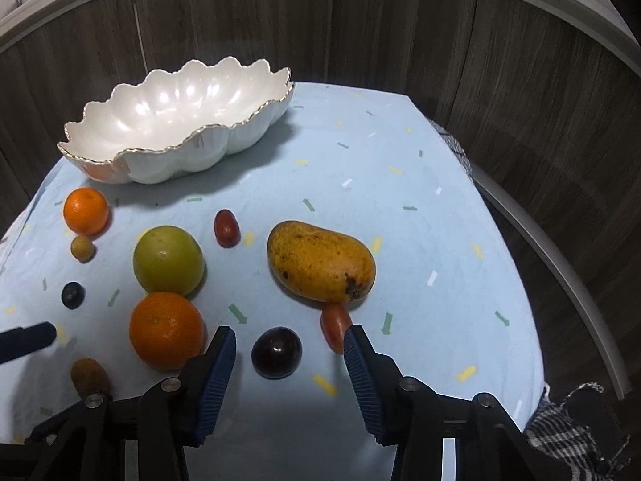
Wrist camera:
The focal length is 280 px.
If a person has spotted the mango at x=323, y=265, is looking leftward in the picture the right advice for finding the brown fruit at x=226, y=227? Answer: yes
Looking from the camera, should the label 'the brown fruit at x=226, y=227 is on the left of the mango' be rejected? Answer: no
